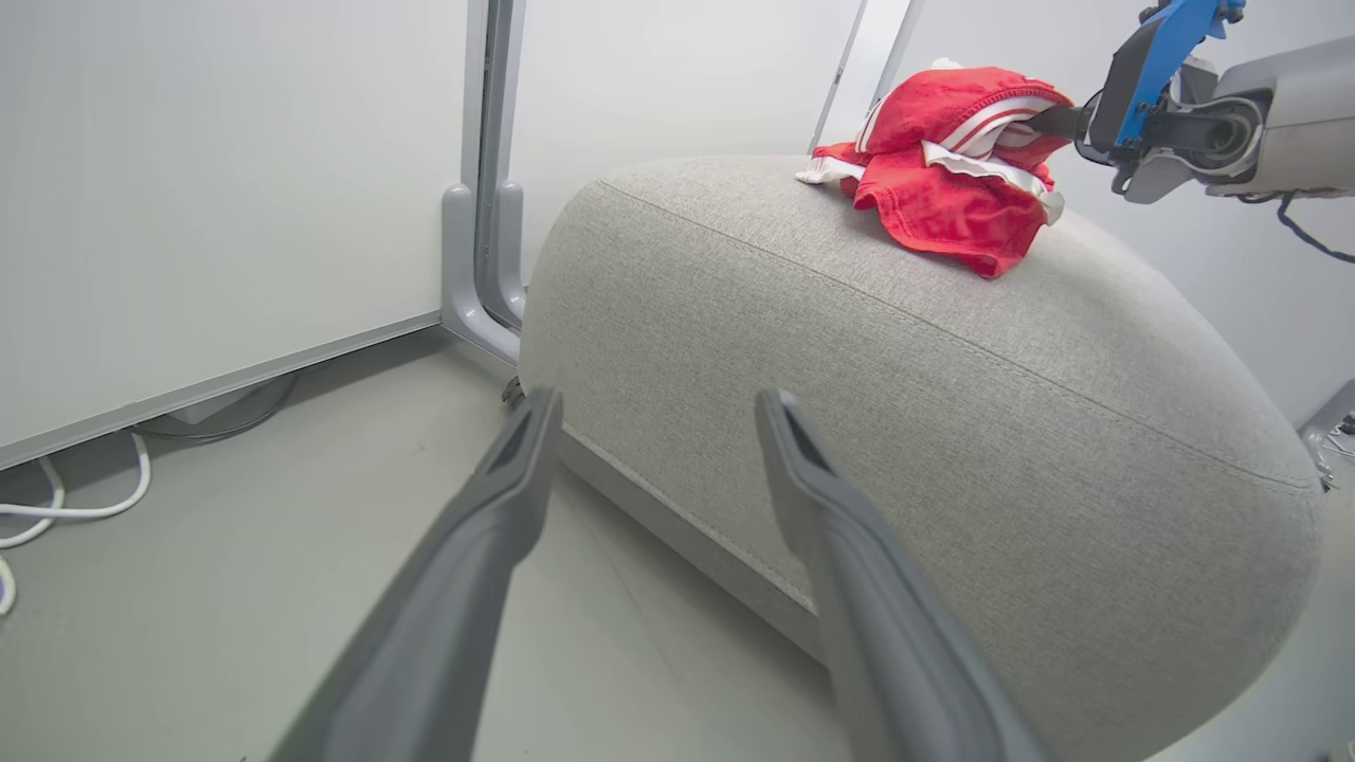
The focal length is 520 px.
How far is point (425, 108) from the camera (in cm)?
53.3
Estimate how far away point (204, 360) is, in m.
0.46
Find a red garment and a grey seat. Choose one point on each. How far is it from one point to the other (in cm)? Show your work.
Red garment: pixel (961, 215), depth ≈ 35.3 cm
Grey seat: pixel (1061, 435), depth ≈ 26.4 cm
Gap in the image plane ≈ 14.0 cm
Depth gap = 35.3 - 26.4 = 8.9 cm
Distance = sqrt(gap in the image plane^2 + depth gap^2) = sqrt(14.0^2 + 8.9^2) = 16.6 cm
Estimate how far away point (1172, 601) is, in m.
0.25
